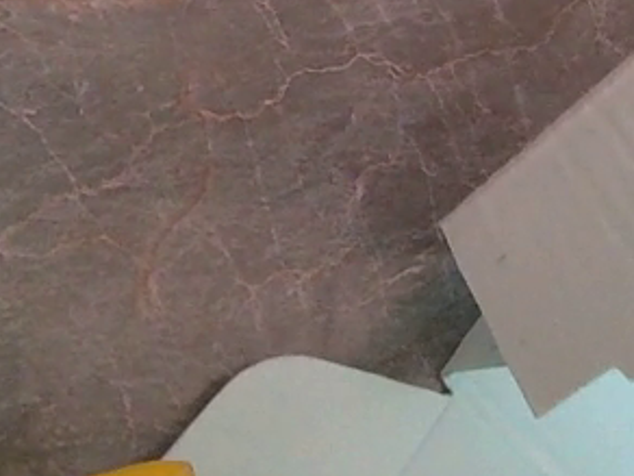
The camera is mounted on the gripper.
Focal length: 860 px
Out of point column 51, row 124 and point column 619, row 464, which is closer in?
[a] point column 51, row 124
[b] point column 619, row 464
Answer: a
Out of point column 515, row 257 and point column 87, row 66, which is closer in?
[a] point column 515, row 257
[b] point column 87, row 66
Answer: a
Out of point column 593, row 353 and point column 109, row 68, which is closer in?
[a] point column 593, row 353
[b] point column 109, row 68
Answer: a
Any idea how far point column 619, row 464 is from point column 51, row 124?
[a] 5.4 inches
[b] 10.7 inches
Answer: a
